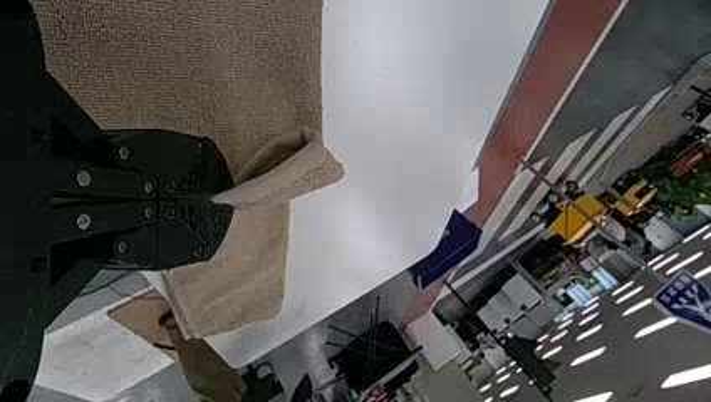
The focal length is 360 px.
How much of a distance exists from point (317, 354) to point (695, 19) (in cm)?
528.4

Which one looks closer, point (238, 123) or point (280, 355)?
point (238, 123)

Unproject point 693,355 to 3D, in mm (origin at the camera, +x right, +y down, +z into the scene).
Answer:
(3943, 1833, 4214)

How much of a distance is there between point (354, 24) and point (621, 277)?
8.825 meters

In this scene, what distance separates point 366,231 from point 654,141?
7841mm

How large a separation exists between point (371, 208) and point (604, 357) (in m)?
6.762

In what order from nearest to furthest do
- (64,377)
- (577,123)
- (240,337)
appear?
(240,337) < (64,377) < (577,123)

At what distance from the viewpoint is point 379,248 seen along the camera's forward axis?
766 millimetres

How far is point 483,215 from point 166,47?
4173mm

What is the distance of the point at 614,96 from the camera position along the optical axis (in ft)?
12.132

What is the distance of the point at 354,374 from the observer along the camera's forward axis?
4.504 meters

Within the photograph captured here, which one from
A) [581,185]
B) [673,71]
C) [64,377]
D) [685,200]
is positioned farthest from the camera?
[685,200]

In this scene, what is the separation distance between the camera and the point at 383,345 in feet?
13.522

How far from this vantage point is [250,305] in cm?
56.5

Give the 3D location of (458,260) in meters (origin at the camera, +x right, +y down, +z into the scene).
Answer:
(0.701, 0.417, 2.474)

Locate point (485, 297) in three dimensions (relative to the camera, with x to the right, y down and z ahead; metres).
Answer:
(2.755, 2.086, 7.696)

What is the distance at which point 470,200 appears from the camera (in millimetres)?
2979

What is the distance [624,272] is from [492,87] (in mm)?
8485

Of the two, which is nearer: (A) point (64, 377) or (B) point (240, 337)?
(B) point (240, 337)

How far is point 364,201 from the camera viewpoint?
584mm

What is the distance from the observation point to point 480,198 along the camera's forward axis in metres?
3.661

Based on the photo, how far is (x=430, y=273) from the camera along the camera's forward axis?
2407mm

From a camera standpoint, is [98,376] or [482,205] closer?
[98,376]
